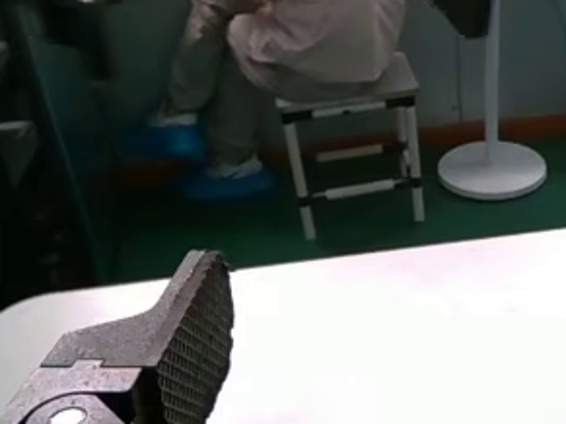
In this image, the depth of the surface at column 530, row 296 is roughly 0.7 m.
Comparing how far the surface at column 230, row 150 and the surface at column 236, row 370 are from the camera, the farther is the surface at column 230, row 150.
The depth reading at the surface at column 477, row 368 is 0.6 m.
